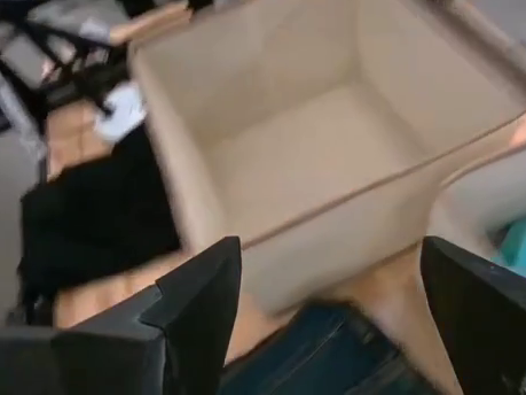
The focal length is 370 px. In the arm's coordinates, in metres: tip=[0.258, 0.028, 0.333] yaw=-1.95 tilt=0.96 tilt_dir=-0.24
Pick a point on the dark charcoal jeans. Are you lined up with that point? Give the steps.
Dark charcoal jeans: at (328, 356)
Spot straight below the gripper: (365, 377)
Offset right in the image ≈ -0.033 m
Offset up in the image ≈ 0.019 m
Image right, in the arm's axes = (cos(yaw), sin(yaw)) = (cos(-1.95), sin(-1.95)) = (-0.370, -0.929)
Image up, in the arm's axes = (-sin(yaw), cos(yaw)) = (0.929, -0.370)
Move = offset right × image right + offset up × image up = -0.033 × (-0.370, -0.929) + 0.019 × (0.929, -0.370) = (0.030, 0.024) m
Goal = tip + move = (0.258, 0.028) + (0.030, 0.024) = (0.288, 0.052) m
Length of the move = √(0.030² + 0.024²) = 0.038 m
Lined up (within 0.02 m)? 0.038 ≥ 0.02, so no
